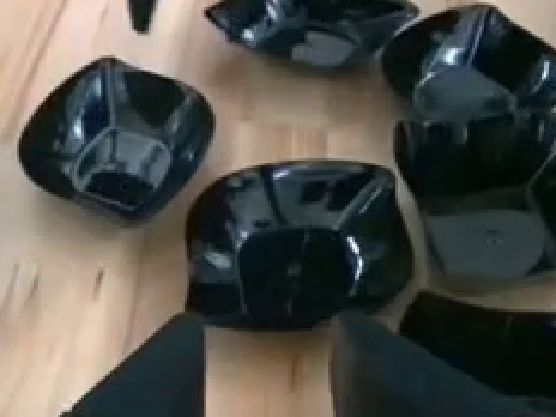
Query: Would the left arm have the shorter reach to the wavy-edged black plate near [528, 212], if arms stood at the photo's left and right edges?
A. yes B. no
Result: B
Query: Turning the picture 90 degrees clockwise into portrait, which half would hold the wavy-edged black plate near [528, 212], the top or bottom?
A. bottom B. top
Result: A
